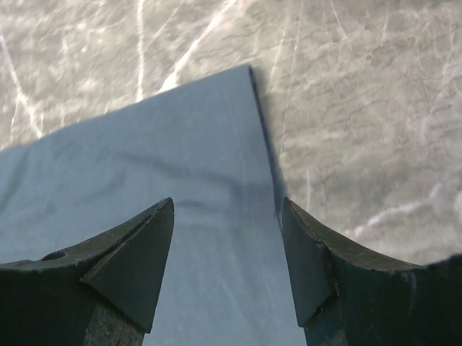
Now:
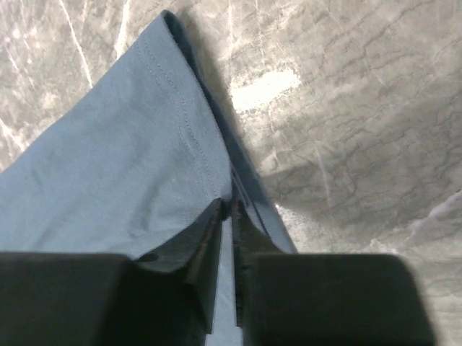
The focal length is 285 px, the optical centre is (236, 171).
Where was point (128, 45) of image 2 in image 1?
[188, 66]
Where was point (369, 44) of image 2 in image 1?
[352, 114]
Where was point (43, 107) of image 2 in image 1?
[79, 88]
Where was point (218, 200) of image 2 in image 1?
moved
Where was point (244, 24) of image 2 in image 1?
[280, 80]
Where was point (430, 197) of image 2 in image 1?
[370, 213]
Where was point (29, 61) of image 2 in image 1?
[83, 49]
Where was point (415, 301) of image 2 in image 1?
on the gripper
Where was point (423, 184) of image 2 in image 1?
[367, 204]
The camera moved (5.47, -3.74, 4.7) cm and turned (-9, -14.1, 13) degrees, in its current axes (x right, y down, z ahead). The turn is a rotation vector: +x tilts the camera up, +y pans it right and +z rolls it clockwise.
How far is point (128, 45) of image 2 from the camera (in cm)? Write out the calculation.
Same point in image 1: (188, 66)
Lens distortion: small
Corrected for the turn = (188, 66) rotated by (9, 14.1, -13) degrees = (229, 21)
Shift in x = 229 - 128 = 101 px
Pixels from centre = 229 - 236 = -7 px
Depth = (focal length * move right - pixels from centre * move ahead) / shift = (285 * 5.47 - (-7) * 4.7) / 101 = (1558.95 - (-32.9)) / 101 = 1591.85 / 101 = 15.8 cm
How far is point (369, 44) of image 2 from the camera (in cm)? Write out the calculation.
Same point in image 1: (352, 114)
Lens distortion: small
Corrected for the turn = (352, 114) rotated by (9, 14.1, -13) degrees = (429, 14)
Shift in x = 429 - 369 = 60 px
Pixels from centre = 429 - 236 = 193 px
Depth = (focal length * move right - pixels from centre * move ahead) / shift = (285 * 5.47 - 193 * 4.7) / 60 = (1558.95 - 907.1) / 60 = 651.85 / 60 = 10.9 cm
